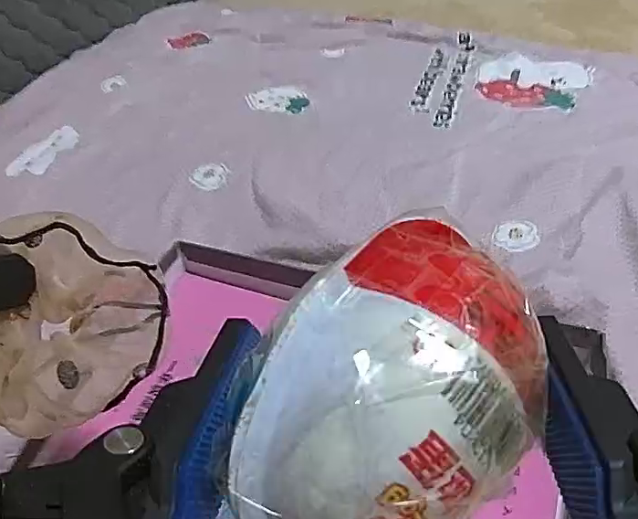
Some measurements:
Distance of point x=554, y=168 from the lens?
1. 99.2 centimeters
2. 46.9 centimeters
2

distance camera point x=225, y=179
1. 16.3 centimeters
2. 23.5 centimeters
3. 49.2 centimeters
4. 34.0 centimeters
3

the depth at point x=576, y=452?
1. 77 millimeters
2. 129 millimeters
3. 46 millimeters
1

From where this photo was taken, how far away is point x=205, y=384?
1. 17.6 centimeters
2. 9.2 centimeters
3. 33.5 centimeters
2

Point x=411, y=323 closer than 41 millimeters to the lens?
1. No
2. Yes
1

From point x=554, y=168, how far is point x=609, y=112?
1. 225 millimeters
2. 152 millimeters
2

